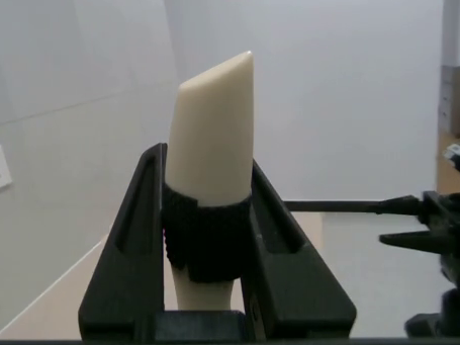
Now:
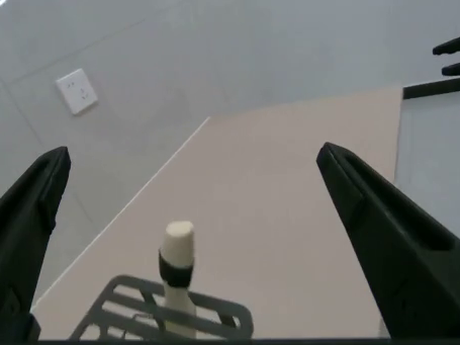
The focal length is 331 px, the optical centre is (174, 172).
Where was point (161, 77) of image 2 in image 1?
[92, 164]
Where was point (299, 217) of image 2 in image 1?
out of view
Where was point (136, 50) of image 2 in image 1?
[70, 133]
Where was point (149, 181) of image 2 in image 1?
[55, 282]
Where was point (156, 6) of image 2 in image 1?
[99, 93]
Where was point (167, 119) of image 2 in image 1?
[90, 210]
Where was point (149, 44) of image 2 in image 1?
[85, 128]
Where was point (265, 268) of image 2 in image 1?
out of view
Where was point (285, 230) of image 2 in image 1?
out of view
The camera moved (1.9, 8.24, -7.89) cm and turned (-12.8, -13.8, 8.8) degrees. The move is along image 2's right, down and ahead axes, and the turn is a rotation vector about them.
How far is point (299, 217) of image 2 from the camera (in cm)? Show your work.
In image 1: out of view, so can't triangulate
Estimated depth ≈ 65.8 cm
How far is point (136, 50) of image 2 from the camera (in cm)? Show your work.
In image 1: (70, 133)
Lens distortion: small
With the camera's turn undone = (70, 133) rotated by (12.8, 13.8, -8.8) degrees = (140, 69)
Parallax in y = 69 − 50 = 19 px
Pixels from centre = 69 − 172 = -103 px
Depth = (focal length × move down − pixels from centre × move ahead) ÷ parallax = (331 × 8.24 − (-103) × (-7.89)) ÷ 19 = (2727.44 − 812.67) ÷ 19 = 1914.77 ÷ 19 = 100.8 cm
